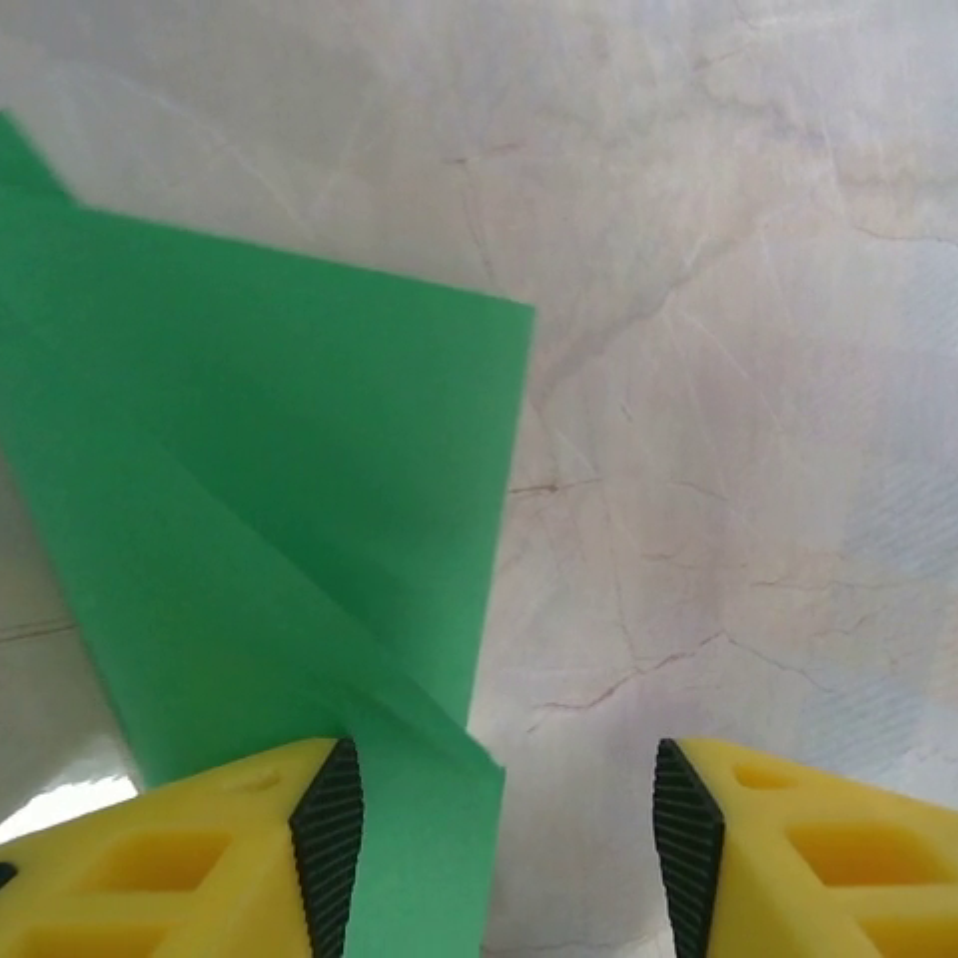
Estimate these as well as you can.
Aligning the TCP with the paper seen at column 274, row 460 requires a shift to the left.
For the fingers to point right at the paper, the wrist-cam view says move up.
Moving straight along its axis, the tool tip reaches the level of the paper after 25mm.
